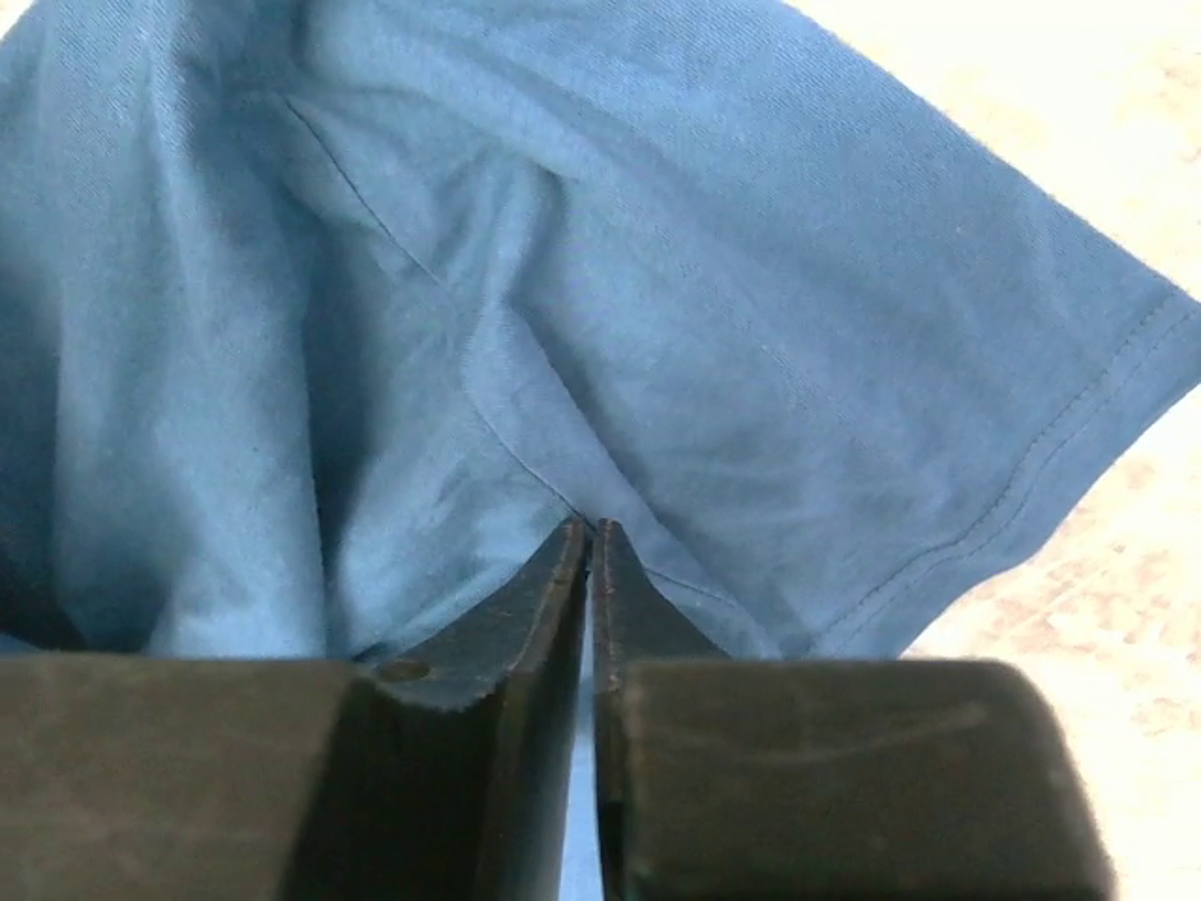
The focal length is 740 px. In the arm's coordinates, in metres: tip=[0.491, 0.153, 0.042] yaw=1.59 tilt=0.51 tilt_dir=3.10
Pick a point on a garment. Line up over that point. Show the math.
Garment: at (381, 286)
Spot straight below the gripper: (589, 505)
Offset right in the picture ≈ -0.040 m
Offset up in the picture ≈ 0.049 m
Picture right, in the arm's axes = (cos(yaw), sin(yaw)) = (cos(1.59), sin(1.59)) = (-0.019, 1.000)
Picture up, in the arm's axes = (-sin(yaw), cos(yaw)) = (-1.000, -0.019)
Move = offset right × picture right + offset up × picture up = -0.040 × (-0.019, 1.000) + 0.049 × (-1.000, -0.019) = (-0.048, -0.041) m
Target = tip + move = (0.491, 0.153) + (-0.048, -0.041) = (0.443, 0.112) m
Distance to move = √((-0.048)² + (-0.041)²) = 0.063 m
Lined up before moving (within 0.02 m)? 0.063 ≥ 0.02, so no
